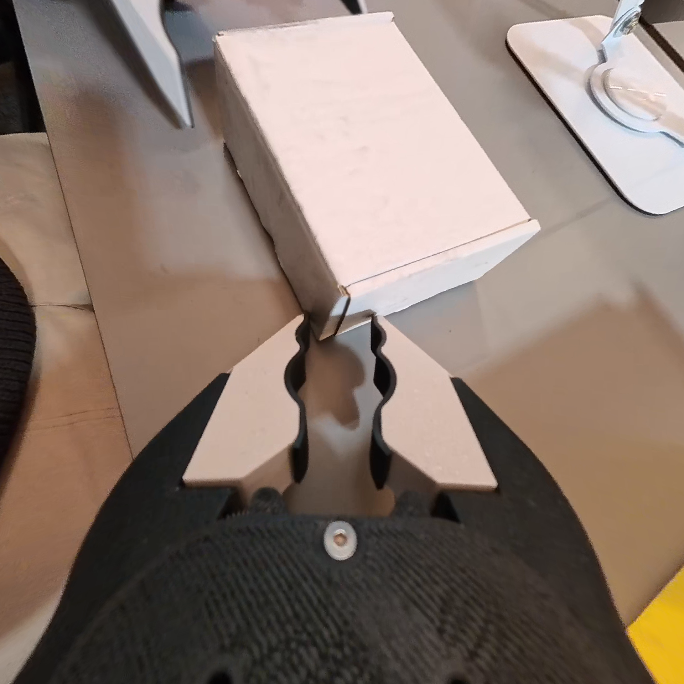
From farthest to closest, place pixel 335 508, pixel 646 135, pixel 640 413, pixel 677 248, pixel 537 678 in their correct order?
1. pixel 646 135
2. pixel 677 248
3. pixel 640 413
4. pixel 335 508
5. pixel 537 678

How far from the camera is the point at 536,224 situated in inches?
5.47

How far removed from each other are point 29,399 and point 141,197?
0.522 feet

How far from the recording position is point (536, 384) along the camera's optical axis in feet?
0.573

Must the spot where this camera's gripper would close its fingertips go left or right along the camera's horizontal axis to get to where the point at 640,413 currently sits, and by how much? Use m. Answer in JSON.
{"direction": "right", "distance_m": 0.187}

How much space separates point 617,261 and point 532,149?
11.1 centimetres

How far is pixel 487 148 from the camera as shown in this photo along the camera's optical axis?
228 millimetres

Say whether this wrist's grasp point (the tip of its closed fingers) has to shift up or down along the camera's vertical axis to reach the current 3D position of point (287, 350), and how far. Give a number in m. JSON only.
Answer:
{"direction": "down", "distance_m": 0.018}

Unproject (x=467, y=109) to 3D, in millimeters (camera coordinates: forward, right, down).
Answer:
(237, 104, -192)

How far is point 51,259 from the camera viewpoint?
0.232 meters

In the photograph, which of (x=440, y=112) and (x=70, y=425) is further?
(x=70, y=425)

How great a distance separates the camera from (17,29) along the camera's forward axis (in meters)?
0.836

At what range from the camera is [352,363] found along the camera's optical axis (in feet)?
0.528

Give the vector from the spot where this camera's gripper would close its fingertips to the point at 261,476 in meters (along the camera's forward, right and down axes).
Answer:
(-0.088, -0.018, 0.045)

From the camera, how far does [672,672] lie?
11.8cm

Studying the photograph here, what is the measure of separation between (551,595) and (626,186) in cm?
32.3

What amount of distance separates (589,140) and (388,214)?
0.829 ft

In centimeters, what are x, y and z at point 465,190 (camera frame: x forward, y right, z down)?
(13.8, 5.9, -7.3)

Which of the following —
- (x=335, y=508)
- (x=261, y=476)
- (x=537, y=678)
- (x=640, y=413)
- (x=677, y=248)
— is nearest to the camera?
(x=537, y=678)

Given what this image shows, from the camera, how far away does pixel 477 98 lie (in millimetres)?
243

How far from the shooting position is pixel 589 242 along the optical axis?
0.707ft

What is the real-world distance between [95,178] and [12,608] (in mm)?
260

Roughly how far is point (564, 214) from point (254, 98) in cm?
22.9

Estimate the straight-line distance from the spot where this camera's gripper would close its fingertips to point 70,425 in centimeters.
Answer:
20.4

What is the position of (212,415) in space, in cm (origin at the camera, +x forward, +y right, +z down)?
(7.8, -3.5, 2.0)

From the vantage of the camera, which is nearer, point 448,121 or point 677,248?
point 448,121
